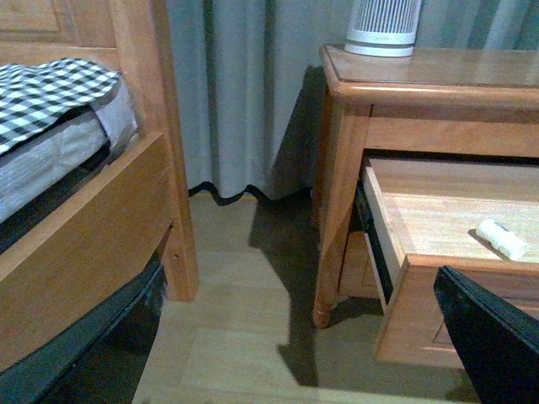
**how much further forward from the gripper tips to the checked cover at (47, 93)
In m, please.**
Around 0.305 m

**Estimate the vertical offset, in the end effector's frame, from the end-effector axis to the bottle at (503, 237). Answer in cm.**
Down: 11.4 cm

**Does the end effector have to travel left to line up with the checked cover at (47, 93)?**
Yep

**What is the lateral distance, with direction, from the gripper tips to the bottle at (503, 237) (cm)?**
Right: 21.3 cm

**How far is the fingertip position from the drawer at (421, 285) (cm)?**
Around 19.5 cm

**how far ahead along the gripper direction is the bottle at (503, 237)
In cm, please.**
Around 18.1 cm

